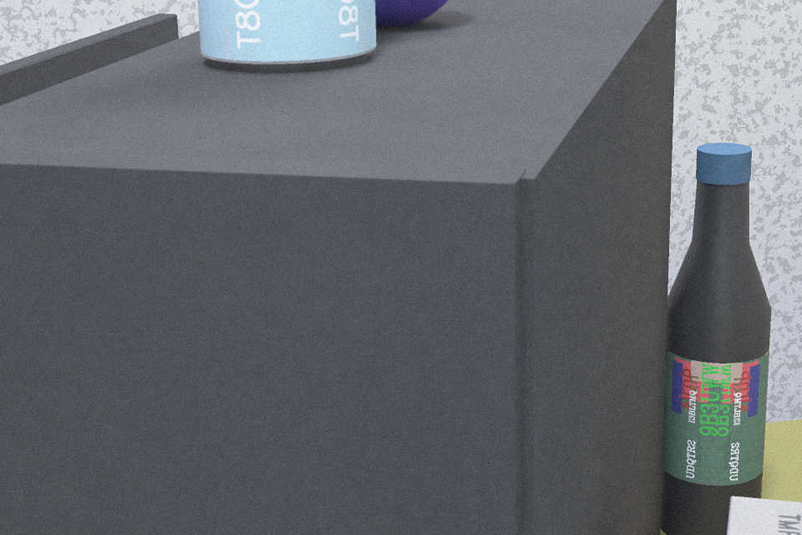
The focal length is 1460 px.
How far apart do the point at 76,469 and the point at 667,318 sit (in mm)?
484

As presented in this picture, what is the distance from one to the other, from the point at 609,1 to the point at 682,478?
29.7cm

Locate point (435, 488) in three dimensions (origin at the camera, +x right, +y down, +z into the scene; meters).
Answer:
(0.009, 0.059, 0.391)

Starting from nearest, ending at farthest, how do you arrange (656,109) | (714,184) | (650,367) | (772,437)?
(656,109), (650,367), (714,184), (772,437)

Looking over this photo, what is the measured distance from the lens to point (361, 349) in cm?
38.4

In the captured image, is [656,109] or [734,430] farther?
[734,430]

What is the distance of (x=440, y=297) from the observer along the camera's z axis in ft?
1.23

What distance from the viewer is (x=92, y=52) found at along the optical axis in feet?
2.41

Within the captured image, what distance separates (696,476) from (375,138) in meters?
0.48

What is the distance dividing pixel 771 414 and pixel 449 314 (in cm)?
96.4

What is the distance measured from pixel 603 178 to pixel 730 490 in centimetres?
38.9

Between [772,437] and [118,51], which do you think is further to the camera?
[772,437]

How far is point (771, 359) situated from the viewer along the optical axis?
1.26 m

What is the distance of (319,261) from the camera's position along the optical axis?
380 mm

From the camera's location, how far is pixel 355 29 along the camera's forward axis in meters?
0.53

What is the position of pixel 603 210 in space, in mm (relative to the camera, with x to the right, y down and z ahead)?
(71, -20, 510)

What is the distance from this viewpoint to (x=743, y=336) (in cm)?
81.2

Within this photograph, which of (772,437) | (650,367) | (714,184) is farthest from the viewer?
(772,437)

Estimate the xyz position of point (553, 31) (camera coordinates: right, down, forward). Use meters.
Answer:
(0.064, -0.098, 0.608)

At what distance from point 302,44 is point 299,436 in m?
0.18

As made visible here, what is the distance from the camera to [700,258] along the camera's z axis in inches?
32.11

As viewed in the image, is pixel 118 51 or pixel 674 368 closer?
pixel 118 51

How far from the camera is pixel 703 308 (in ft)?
2.67
